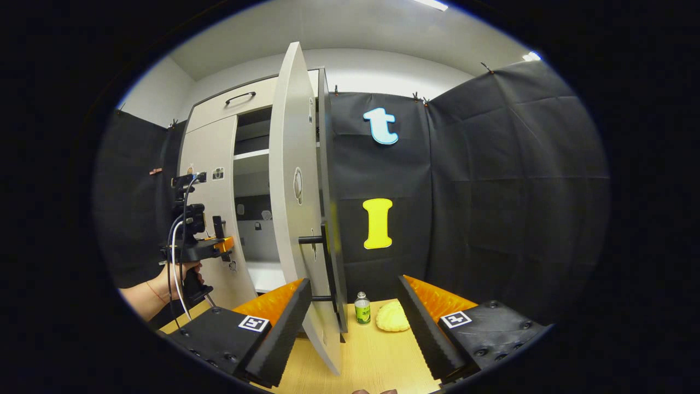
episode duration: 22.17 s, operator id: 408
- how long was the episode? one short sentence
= The episode lasted 22.17 s.
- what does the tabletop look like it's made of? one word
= Wood
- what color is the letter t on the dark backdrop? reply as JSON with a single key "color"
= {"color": "light blue"}
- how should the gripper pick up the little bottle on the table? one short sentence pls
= Close the jaws gently around its sides and keep it upright while lifting.
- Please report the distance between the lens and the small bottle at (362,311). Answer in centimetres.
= 48
